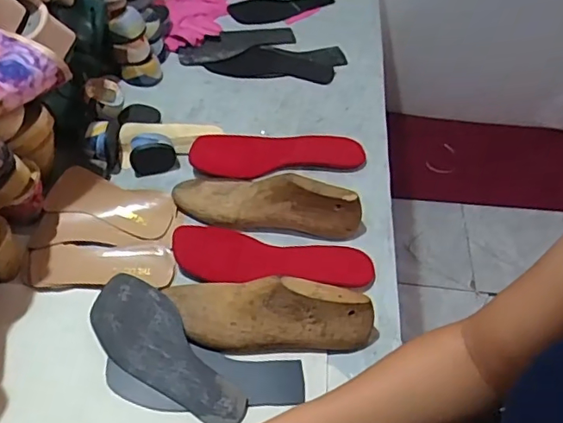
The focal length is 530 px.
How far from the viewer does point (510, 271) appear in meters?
1.601

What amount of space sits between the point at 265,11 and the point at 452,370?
813mm

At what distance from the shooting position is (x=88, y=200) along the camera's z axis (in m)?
0.679

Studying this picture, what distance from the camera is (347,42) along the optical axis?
0.971 m

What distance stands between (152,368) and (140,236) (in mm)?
180

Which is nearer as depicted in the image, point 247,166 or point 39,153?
point 39,153

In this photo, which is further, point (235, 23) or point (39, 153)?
point (235, 23)

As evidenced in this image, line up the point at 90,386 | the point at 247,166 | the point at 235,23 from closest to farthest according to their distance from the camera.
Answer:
the point at 90,386 < the point at 247,166 < the point at 235,23

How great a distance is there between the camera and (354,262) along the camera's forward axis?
659mm

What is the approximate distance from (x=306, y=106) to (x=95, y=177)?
0.355 meters

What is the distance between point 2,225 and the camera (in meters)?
0.569

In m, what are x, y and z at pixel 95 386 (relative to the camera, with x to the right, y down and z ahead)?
(-0.196, 0.183, 0.558)

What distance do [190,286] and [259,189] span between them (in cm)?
14.3

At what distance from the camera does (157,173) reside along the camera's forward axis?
753mm

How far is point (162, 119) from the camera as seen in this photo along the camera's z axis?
0.806 m

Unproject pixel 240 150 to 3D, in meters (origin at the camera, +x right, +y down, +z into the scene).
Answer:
(-0.061, -0.089, 0.779)

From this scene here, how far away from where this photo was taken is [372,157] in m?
0.786

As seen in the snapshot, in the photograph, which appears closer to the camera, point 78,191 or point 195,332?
point 195,332

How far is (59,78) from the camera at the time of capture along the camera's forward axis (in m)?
0.578

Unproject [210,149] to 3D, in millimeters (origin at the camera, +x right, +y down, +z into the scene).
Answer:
(-102, -89, 771)

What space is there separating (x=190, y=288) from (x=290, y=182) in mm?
172

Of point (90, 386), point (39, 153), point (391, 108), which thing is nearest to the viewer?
point (90, 386)

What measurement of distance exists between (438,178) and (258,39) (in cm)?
113.6
